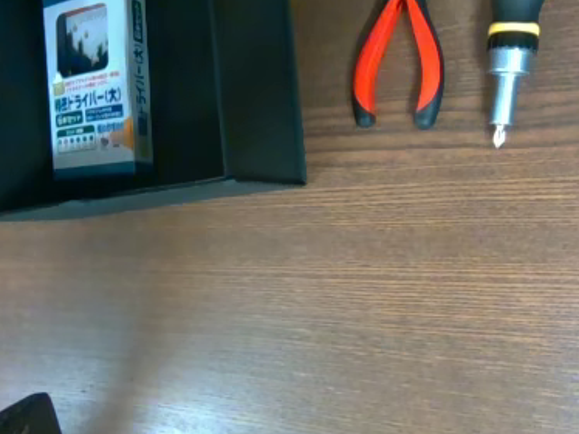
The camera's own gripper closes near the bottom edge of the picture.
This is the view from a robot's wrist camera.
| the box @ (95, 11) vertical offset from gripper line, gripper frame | 69mm up |
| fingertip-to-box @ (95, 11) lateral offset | 161mm left |
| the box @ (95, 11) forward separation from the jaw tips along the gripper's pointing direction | 301mm |
